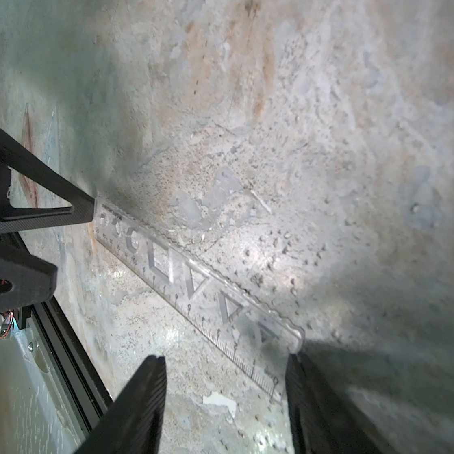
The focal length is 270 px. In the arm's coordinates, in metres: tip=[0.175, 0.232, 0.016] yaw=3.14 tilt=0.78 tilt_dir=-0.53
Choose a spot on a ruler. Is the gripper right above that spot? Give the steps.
Ruler: pixel (196, 294)
Spot straight below the gripper: (250, 347)
Offset right in the image ≈ -0.029 m
Offset up in the image ≈ 0.012 m
Image right, in the arm's axes = (cos(yaw), sin(yaw)) = (cos(3.14), sin(3.14)) = (-1.000, 0.002)
Image up, in the arm's axes = (-sin(yaw), cos(yaw)) = (-0.002, -1.000)
Move = offset right × image right + offset up × image up = -0.029 × (-1.000, 0.002) + 0.012 × (-0.002, -1.000) = (0.029, -0.012) m
Goal = tip + move = (0.175, 0.232) + (0.029, -0.012) = (0.204, 0.220) m
Length of the move = √(0.029² + (-0.012)²) = 0.031 m
Lined up (within 0.02 m)? 0.031 ≥ 0.02, so no
